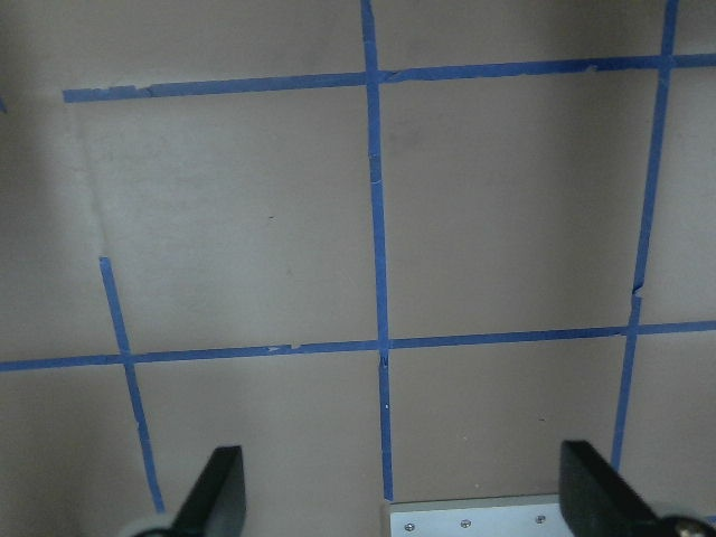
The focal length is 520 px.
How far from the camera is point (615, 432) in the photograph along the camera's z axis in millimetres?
531

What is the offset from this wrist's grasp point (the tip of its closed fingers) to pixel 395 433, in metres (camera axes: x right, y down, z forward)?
(0.020, 0.111, 0.366)

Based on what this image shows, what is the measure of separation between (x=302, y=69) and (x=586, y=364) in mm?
378

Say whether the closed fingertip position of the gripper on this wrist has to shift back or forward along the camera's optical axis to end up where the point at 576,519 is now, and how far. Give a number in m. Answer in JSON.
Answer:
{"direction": "back", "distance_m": 0.025}

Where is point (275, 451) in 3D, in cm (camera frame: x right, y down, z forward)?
(-9.1, 19.1, 53.1)

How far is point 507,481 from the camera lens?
549 mm

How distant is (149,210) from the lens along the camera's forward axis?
446 millimetres

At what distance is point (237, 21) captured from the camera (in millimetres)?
399

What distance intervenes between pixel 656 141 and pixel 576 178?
0.233 ft

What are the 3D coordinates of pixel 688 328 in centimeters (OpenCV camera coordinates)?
(31.0, 6.1, 49.3)

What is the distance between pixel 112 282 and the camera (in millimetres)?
467

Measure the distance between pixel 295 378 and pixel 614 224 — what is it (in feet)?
1.071

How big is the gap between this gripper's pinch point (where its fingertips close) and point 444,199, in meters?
0.316

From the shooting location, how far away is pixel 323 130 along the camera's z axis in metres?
0.427

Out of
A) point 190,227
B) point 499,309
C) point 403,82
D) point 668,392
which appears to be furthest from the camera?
point 668,392

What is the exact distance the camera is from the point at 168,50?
0.404 meters

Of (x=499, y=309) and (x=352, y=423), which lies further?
(x=352, y=423)

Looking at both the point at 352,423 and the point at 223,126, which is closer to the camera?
the point at 223,126

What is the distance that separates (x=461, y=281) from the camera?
47.3cm

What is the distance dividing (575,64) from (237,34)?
0.881 feet

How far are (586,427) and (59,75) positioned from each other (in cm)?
57.9

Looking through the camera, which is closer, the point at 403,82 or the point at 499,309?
the point at 403,82

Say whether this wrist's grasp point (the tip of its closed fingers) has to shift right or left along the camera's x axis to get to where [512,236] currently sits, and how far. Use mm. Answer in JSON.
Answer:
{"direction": "right", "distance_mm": 121}

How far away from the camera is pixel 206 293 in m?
0.472

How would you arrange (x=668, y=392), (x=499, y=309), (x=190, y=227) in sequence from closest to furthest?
(x=190, y=227)
(x=499, y=309)
(x=668, y=392)

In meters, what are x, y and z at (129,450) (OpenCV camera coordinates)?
(-0.241, 0.190, 0.527)

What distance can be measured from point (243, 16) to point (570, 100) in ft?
0.881
